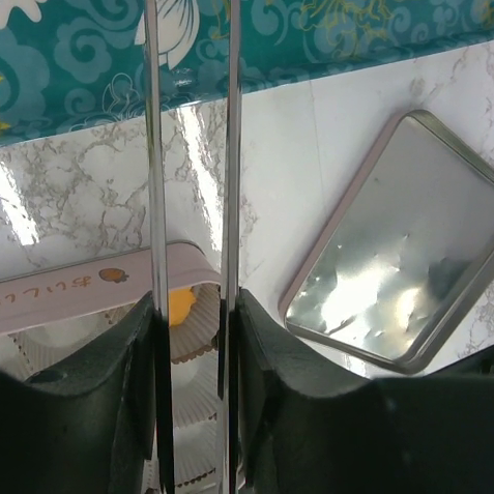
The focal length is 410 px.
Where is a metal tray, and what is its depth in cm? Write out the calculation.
Location: (427, 224)
Edge pixels: (345, 350), (474, 152)
Size in pixels = √((474 - 345)² + (350 - 152)²) = 236 px
True size ≈ 19.0 cm
Depth = focal length · true size / size in pixels = 410 · 19.0 / 236 = 33.0 cm
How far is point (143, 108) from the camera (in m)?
0.222
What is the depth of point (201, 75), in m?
0.229
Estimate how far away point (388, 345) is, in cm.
36.7
